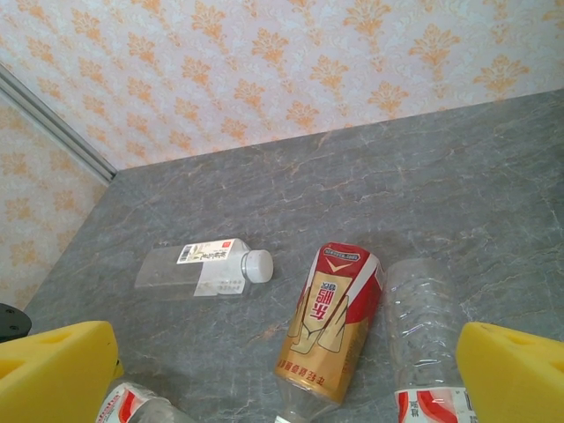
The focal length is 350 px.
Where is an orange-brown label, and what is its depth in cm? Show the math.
Location: (333, 322)
Endpoints: (307, 388), (358, 248)
Size in the image = √((358 - 307)² + (388 - 248)²) = 149 px
Actual size ≈ 13.4 cm
Depth = focal length × actual size / size in the image = 350 × 13.4 / 149 = 31.5 cm
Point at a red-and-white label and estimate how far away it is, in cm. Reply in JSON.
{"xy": [434, 406], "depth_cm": 23.4}
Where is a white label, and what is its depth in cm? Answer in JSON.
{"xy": [211, 252], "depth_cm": 44.6}
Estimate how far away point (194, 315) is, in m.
0.459
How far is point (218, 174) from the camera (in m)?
0.641
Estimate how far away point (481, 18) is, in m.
0.395
